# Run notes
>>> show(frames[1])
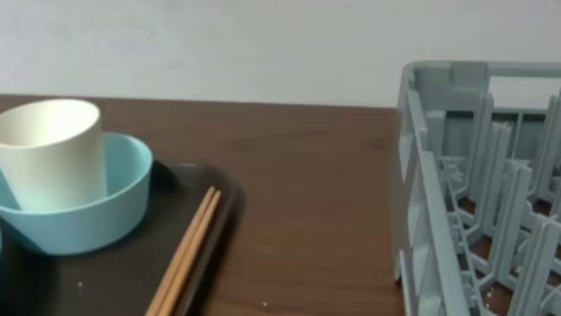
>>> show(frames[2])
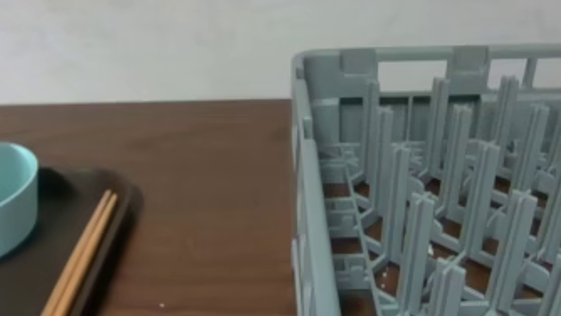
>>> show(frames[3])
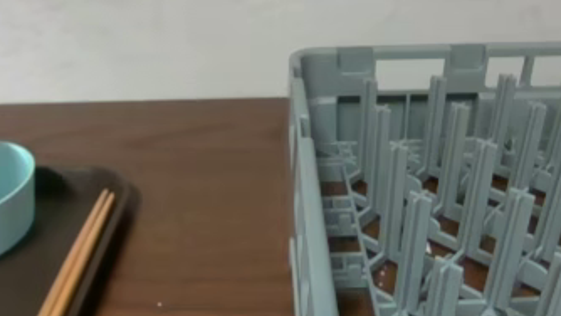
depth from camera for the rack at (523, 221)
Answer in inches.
10.7

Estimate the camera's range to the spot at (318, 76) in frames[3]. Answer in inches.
17.9

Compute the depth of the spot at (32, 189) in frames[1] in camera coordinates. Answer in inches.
14.5

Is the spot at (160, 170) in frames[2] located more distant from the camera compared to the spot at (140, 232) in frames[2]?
yes

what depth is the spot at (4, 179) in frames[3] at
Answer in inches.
16.2

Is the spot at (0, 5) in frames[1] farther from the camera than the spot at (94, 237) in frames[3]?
yes

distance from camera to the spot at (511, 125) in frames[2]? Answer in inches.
18.1

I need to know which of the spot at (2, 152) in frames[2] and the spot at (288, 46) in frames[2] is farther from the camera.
spot at (288, 46) in frames[2]

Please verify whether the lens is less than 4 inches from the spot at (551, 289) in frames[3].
no

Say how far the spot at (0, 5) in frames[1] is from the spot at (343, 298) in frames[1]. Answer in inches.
20.8

